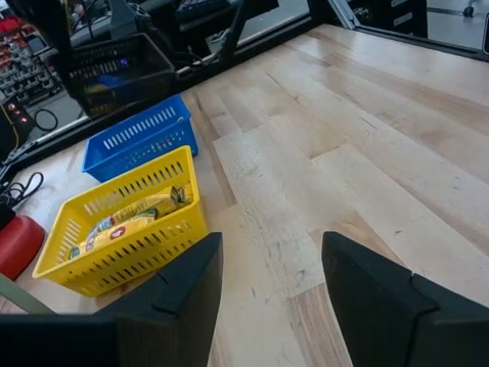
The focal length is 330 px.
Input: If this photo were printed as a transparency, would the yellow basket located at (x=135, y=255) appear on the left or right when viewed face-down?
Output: right
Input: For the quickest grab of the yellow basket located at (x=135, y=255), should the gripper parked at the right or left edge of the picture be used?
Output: left
